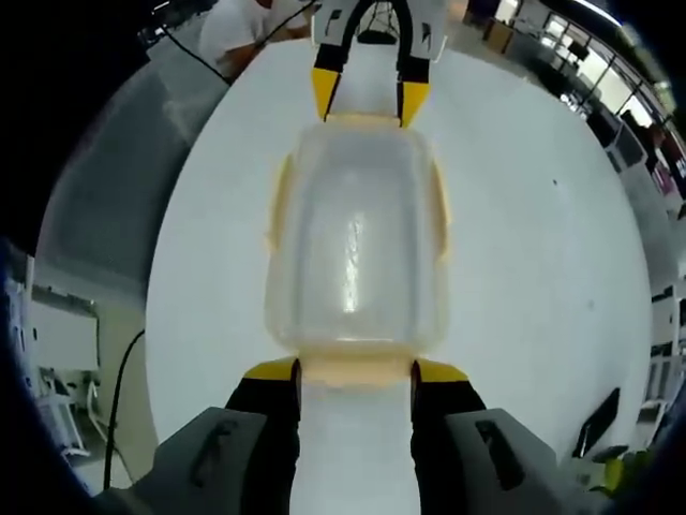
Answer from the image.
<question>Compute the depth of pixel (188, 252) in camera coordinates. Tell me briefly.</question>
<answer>About 20.5 centimetres.</answer>
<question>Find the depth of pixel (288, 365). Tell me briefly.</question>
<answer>Roughly 9.7 centimetres.</answer>
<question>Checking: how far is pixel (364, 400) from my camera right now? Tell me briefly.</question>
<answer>Maybe 17.0 centimetres.</answer>
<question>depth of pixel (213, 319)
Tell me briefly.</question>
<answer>That's 18.6 centimetres.</answer>
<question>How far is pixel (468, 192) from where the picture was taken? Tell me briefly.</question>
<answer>Roughly 23.0 centimetres from the viewpoint.</answer>
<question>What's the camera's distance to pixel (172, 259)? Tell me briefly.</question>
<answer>Maybe 20.3 centimetres.</answer>
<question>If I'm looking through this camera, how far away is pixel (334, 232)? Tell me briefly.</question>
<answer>Around 18.4 centimetres.</answer>
